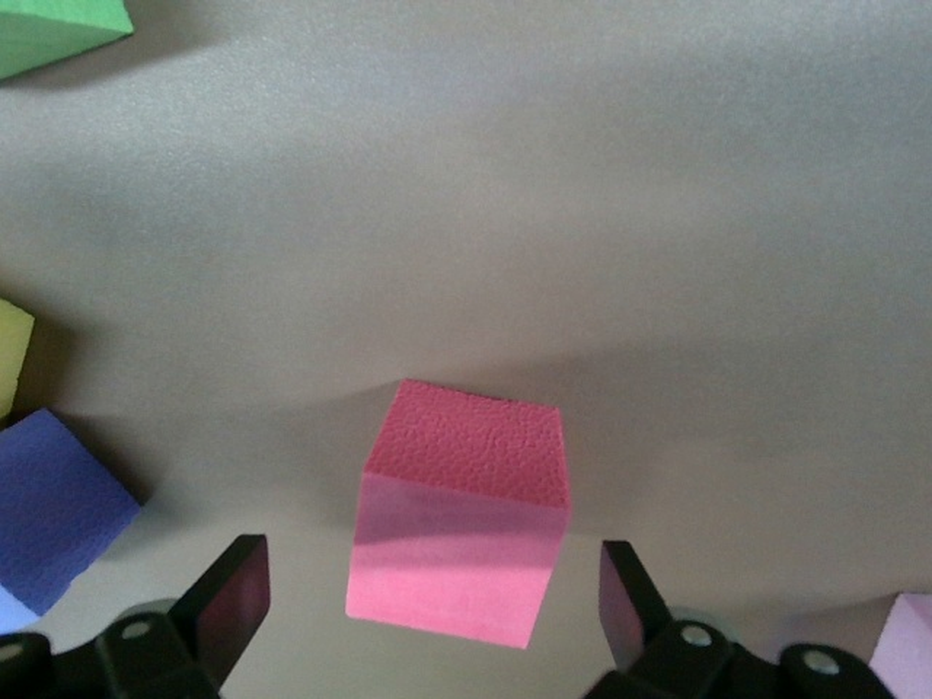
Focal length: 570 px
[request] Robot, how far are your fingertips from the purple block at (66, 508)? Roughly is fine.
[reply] roughly 16 centimeters
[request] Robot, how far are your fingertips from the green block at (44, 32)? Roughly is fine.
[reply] roughly 18 centimeters
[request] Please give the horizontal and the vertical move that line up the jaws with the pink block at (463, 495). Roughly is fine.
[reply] 1 centimeter right, then 2 centimeters up
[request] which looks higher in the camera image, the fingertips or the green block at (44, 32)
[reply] the green block at (44, 32)
